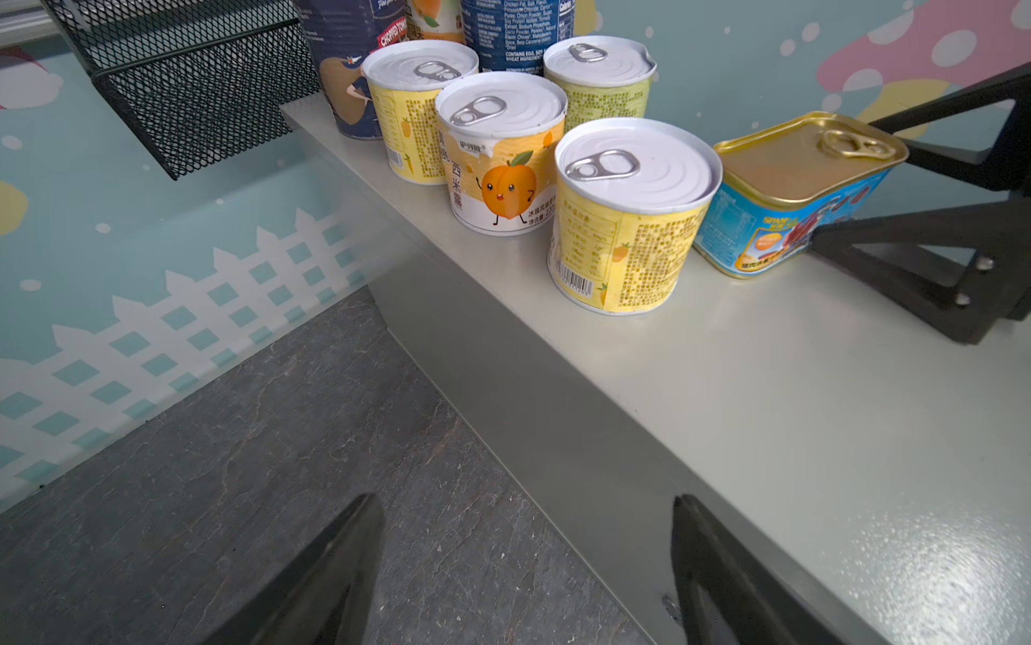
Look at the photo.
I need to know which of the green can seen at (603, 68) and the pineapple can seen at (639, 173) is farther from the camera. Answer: The green can.
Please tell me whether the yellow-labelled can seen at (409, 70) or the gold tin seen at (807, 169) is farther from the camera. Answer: The yellow-labelled can.
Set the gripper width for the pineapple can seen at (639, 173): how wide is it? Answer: Approx. 64 millimetres.
